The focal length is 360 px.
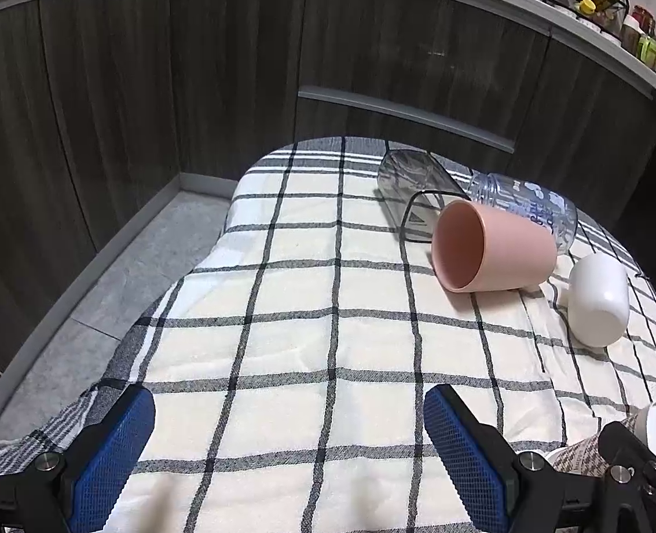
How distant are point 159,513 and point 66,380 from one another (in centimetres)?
70.1

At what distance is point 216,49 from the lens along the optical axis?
0.795m

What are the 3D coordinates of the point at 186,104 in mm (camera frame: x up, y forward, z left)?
(490, 921, 406)

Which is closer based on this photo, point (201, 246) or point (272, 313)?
point (272, 313)

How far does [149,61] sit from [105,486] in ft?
3.238

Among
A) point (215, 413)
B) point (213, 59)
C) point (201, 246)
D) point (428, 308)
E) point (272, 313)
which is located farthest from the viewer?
point (201, 246)

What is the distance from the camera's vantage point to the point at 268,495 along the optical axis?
152 millimetres

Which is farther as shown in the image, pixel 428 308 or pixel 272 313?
pixel 428 308

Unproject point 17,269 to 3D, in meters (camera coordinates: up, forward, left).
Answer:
(0.006, 0.507, 0.609)

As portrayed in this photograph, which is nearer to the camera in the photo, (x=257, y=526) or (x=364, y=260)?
(x=257, y=526)

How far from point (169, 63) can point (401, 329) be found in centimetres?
98.9

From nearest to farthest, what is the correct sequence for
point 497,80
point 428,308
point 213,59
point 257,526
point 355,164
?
point 257,526 → point 428,308 → point 355,164 → point 497,80 → point 213,59

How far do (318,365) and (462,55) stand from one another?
2.666ft

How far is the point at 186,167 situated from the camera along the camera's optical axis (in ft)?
3.525

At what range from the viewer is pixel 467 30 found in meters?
0.649

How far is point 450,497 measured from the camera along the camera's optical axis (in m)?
0.161

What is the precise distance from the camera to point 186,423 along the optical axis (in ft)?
0.567

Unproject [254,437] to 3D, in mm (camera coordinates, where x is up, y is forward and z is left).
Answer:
(-93, 174, 39)

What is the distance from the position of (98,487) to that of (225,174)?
3.611 feet

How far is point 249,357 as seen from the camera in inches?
8.35

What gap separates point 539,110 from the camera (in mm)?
724

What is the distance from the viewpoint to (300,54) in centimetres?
77.9

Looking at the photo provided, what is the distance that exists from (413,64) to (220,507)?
89.5 cm
